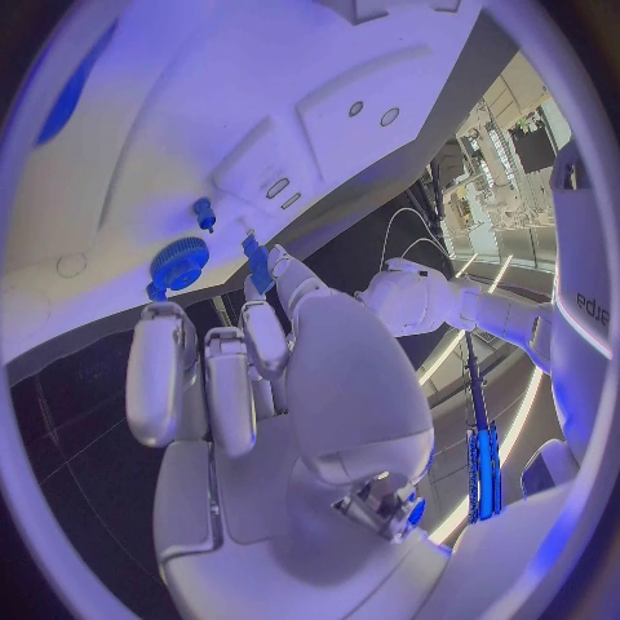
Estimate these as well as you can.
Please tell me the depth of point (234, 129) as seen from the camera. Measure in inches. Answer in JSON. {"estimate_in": 2.9}
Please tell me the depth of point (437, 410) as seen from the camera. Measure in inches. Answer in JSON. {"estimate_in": 94.7}
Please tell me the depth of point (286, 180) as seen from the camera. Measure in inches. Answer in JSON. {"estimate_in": 5.5}
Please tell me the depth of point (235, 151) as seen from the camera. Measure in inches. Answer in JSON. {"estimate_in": 3.4}
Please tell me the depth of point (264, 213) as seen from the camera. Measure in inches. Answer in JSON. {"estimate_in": 7.4}
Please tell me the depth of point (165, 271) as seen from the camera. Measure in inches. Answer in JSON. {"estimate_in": 5.0}
